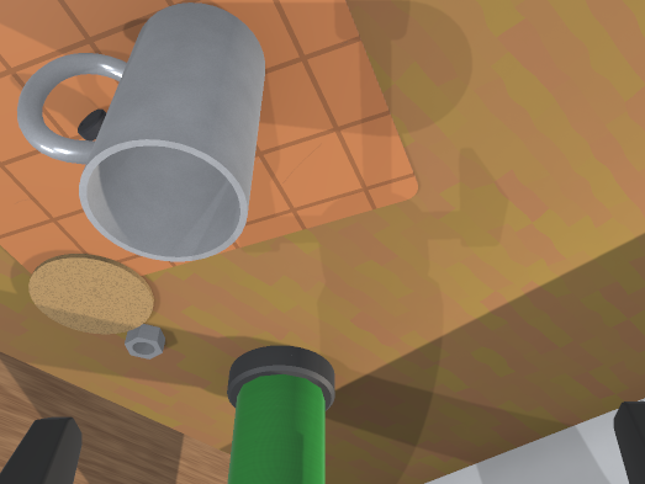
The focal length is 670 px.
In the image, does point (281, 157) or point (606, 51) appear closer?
point (606, 51)

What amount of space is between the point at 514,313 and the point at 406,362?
10.3 cm

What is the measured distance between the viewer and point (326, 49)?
0.35m

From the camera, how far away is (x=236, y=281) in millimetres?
486

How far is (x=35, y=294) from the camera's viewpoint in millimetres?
489

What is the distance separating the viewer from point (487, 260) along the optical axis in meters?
0.47

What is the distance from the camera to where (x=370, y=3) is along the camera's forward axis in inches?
13.14

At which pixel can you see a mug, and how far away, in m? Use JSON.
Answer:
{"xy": [174, 105], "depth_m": 0.271}

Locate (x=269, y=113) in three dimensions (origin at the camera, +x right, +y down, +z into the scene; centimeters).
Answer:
(-3.0, -7.3, 38.0)

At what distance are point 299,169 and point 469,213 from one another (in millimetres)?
118

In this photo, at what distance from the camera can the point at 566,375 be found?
1.880ft

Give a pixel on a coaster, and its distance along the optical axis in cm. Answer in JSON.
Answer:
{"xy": [91, 293], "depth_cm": 48.7}

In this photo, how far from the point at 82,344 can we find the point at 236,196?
296mm

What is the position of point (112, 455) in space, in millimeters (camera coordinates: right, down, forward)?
(-248, 253, 802)

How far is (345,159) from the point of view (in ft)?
1.32

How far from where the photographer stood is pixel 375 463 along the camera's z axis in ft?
2.27

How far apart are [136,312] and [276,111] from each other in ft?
0.69

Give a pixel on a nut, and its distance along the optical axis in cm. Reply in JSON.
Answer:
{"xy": [144, 341], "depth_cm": 51.6}
